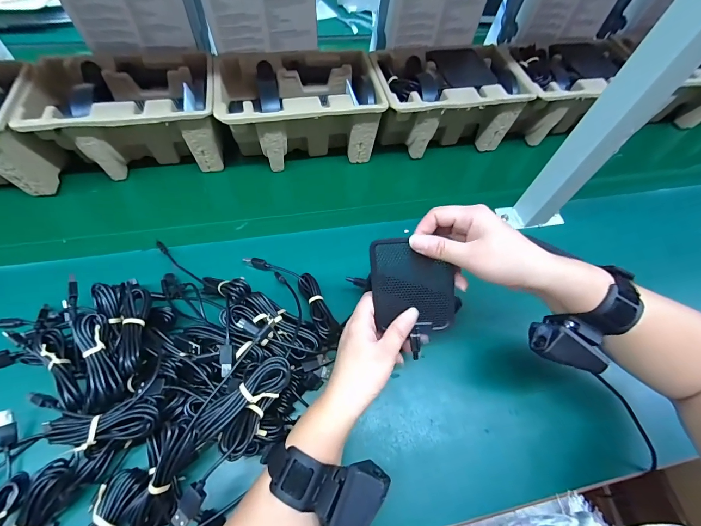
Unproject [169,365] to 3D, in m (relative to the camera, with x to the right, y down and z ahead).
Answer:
(-0.171, 0.097, 0.307)

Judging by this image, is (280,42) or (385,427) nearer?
(385,427)

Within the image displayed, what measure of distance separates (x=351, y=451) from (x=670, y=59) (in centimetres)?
45.7

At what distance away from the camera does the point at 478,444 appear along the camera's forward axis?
1.106 ft

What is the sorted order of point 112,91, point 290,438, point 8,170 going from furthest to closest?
point 112,91
point 8,170
point 290,438

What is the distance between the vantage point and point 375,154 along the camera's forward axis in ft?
1.812

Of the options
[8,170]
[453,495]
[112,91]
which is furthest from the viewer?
[112,91]

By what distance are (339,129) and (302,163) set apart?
0.301 feet

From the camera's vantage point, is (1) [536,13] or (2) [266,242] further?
(1) [536,13]

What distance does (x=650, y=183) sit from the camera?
770mm

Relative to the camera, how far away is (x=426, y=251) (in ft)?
0.978

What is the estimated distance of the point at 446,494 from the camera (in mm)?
317

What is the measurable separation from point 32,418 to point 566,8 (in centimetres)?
90.2

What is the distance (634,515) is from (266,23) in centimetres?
99.9

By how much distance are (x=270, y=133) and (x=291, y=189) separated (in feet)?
0.460

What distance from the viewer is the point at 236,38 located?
461mm

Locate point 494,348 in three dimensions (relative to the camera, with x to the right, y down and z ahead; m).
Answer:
(0.179, 0.105, 0.403)

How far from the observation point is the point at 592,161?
1.226ft

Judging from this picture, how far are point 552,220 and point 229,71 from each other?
53.5 cm

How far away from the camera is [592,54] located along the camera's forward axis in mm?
577

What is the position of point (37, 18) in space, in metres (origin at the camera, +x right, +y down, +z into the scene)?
(-0.615, -0.480, 0.639)

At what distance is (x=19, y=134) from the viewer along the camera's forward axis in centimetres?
39.0
